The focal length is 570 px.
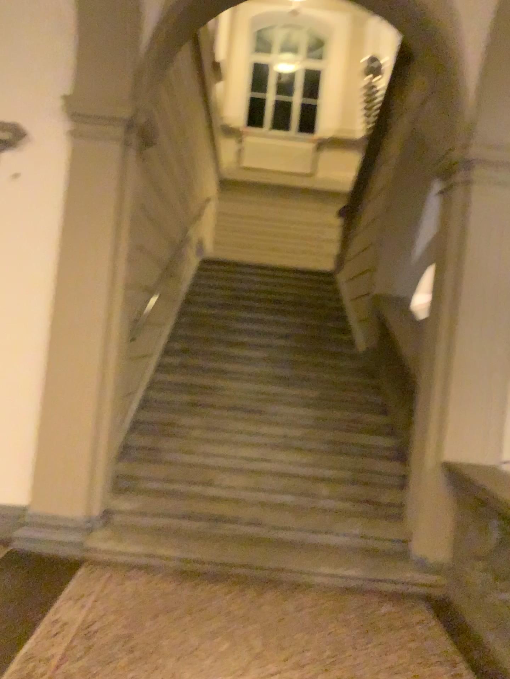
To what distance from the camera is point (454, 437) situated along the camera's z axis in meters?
3.82

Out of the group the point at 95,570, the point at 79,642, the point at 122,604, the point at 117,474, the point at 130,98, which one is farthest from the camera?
the point at 117,474

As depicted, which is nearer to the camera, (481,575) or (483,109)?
(481,575)

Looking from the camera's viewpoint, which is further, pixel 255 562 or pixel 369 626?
pixel 255 562

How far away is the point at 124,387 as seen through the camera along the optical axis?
493 cm

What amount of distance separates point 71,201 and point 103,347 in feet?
3.26

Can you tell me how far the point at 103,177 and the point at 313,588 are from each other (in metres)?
3.00

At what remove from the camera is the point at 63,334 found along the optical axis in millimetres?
3762

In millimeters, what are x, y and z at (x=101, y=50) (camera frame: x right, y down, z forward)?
(-1001, -1846, 3734)

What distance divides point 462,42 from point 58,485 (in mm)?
3943

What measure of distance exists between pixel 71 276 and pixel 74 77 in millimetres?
1319

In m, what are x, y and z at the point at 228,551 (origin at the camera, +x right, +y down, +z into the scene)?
(-0.17, 1.45, 3.77)

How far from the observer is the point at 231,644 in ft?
9.38

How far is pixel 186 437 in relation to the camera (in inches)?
194

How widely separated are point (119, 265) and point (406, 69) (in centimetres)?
263

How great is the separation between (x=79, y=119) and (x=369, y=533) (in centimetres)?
345

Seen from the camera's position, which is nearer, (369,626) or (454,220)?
(369,626)

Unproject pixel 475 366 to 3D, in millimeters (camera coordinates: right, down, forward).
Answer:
(1492, 229, 3844)

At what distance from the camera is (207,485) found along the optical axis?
4383 mm

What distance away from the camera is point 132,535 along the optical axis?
3.83 m

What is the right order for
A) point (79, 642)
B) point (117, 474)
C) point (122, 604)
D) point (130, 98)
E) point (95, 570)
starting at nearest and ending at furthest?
point (79, 642)
point (122, 604)
point (95, 570)
point (130, 98)
point (117, 474)

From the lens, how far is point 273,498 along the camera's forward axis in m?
4.27

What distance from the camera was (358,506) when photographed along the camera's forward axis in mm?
4246
